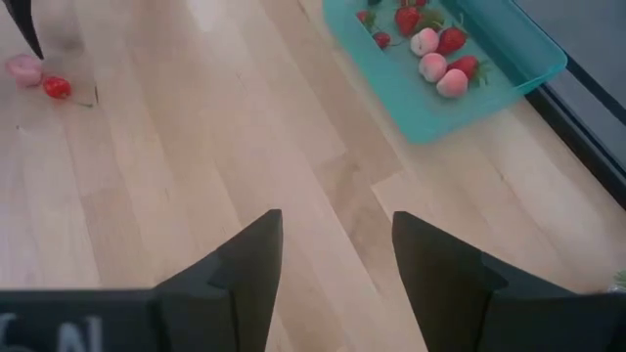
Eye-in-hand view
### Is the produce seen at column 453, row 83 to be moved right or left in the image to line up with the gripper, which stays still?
Left.

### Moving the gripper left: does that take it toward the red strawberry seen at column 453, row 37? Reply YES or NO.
NO.

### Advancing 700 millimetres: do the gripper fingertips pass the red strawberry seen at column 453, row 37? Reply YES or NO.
YES.

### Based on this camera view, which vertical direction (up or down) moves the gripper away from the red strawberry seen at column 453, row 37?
Down.

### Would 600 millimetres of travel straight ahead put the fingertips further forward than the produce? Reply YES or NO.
YES.

